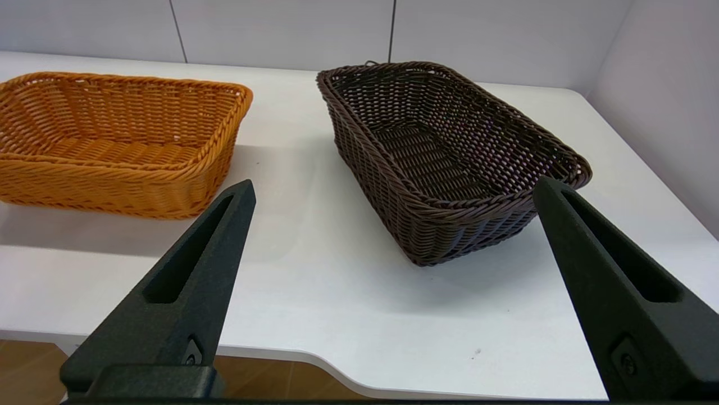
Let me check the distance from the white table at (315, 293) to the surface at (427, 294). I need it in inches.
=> 3.7 inches
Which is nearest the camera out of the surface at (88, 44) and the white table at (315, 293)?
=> the white table at (315, 293)
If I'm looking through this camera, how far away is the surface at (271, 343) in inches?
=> 10.5 inches
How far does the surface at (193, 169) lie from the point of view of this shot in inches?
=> 12.6 inches
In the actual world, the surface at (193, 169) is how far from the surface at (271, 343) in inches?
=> 6.5 inches
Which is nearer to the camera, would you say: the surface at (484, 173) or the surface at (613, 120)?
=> the surface at (484, 173)
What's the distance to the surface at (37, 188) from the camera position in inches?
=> 13.6 inches
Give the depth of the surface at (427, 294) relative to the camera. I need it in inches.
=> 12.1 inches
